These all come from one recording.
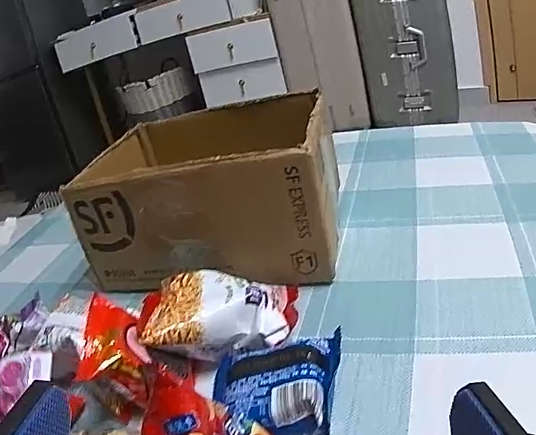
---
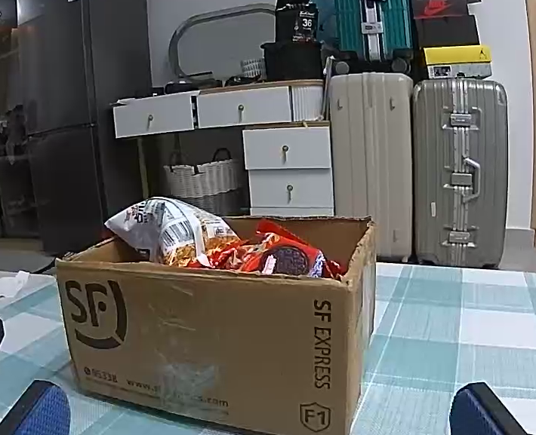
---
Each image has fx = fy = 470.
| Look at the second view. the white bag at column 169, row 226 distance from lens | 0.33 meters |
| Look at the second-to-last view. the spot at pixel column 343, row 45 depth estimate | 1.67 meters |
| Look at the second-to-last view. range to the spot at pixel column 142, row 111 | 1.97 meters |
